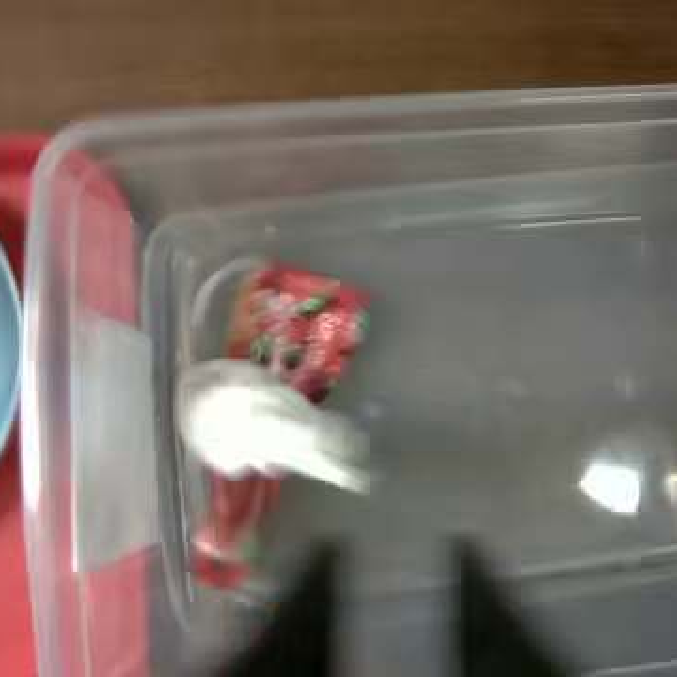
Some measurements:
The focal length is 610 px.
**Question:** What's the approach-axis offset to the small white crumpled tissue located at <260, 424> from the fingertips, in millimetres? No need to be exact.
**Answer:** About 129 mm

**Question:** Quick one: lateral offset from the jaws to the small white crumpled tissue located at <260, 424>, in millimetres? No need to be exact.
**Answer:** 53 mm to the left

**Question:** distance from fingertips to the red crinkled snack wrapper located at <292, 324>, in millimetres? No need to be exact.
**Answer:** About 176 mm

